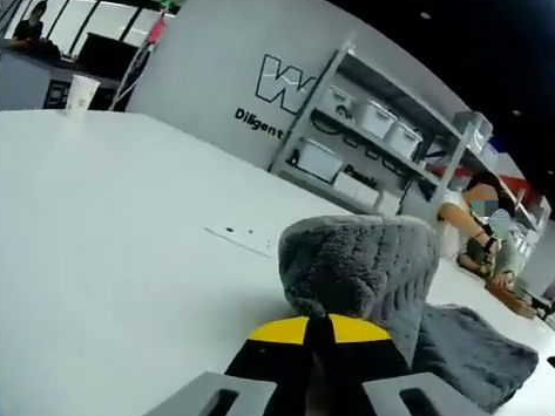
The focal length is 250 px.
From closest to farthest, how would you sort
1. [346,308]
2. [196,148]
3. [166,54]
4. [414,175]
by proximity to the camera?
1. [346,308]
2. [196,148]
3. [166,54]
4. [414,175]

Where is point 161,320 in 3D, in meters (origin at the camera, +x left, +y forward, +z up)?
(0.076, 0.134, -0.070)

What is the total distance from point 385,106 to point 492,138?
2.137m

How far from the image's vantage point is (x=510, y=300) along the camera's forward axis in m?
0.666

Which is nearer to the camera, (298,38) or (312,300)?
(312,300)

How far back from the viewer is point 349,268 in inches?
4.80

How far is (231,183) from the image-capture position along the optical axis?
521 mm

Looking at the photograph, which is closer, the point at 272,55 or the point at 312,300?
the point at 312,300

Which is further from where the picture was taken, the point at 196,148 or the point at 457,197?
the point at 457,197

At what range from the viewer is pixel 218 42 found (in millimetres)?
2103

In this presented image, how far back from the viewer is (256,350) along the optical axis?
0.259 feet

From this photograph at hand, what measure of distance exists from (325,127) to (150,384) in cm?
262.0

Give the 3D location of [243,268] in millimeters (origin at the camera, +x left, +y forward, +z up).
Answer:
(35, 241, -60)

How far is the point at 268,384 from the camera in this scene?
59 millimetres

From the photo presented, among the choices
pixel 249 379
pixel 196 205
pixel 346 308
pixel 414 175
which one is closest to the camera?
pixel 249 379

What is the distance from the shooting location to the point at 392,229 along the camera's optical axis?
0.445 feet

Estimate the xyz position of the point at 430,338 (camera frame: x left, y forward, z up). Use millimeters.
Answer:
(-125, 162, -114)

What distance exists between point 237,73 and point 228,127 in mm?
570

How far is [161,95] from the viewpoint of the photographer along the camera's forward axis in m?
2.209

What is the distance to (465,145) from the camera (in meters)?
1.928

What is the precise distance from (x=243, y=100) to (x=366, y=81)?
1248 mm

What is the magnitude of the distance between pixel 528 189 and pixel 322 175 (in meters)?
4.333

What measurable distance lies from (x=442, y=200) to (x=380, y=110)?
963 mm
